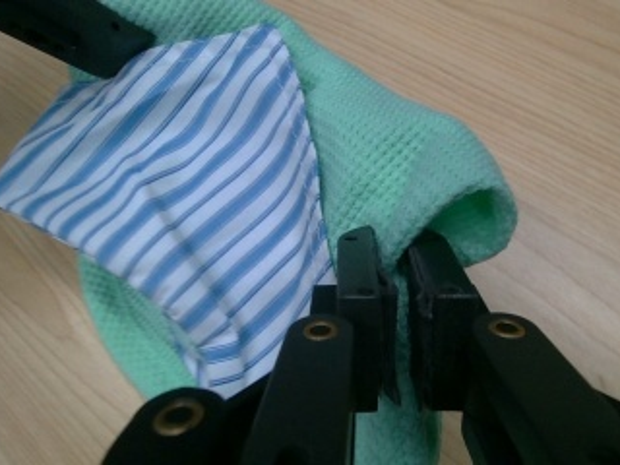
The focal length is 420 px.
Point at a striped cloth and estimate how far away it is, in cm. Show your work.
Position in the image: (159, 171)
Endpoints: (124, 277), (297, 81)
Size in the image = √((297 − 124)² + (277 − 81)²) = 261 px
Actual size ≈ 7.6 cm
Depth = focal length × actual size ÷ size in the image = 420 × 7.6 ÷ 261 = 12.2 cm
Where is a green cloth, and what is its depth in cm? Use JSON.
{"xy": [409, 173], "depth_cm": 9.4}
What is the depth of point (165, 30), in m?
0.123
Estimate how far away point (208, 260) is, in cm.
12.3
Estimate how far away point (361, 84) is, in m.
0.125
